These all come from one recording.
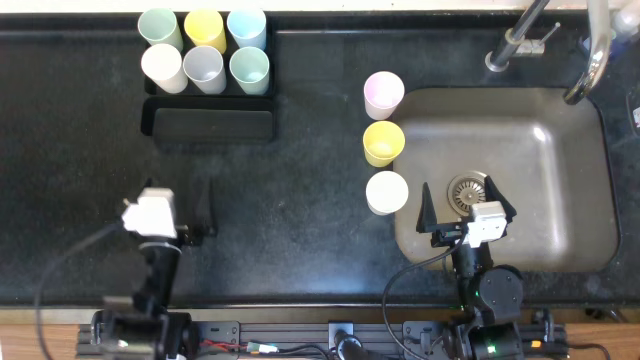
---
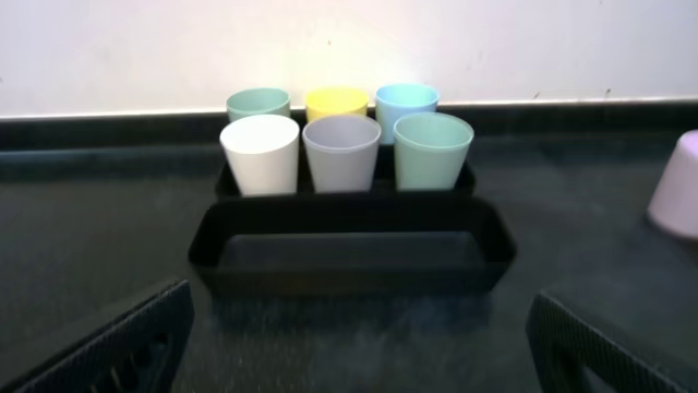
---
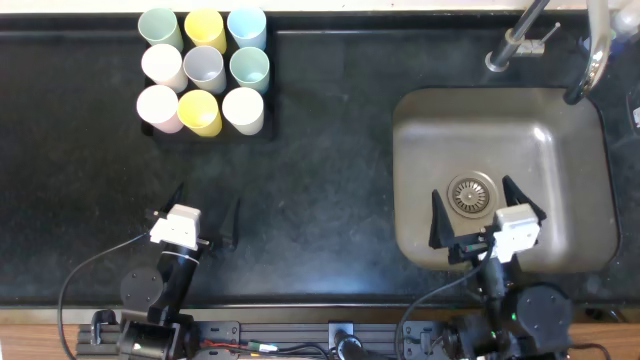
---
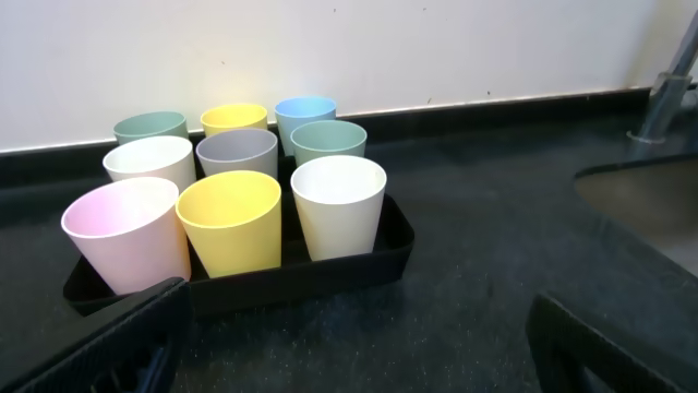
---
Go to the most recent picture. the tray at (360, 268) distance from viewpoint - 10.7 inches
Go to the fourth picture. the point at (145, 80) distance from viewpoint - 16.2 inches
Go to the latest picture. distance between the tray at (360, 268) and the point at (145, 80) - 13.4 inches
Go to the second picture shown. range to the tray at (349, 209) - 13.4 inches
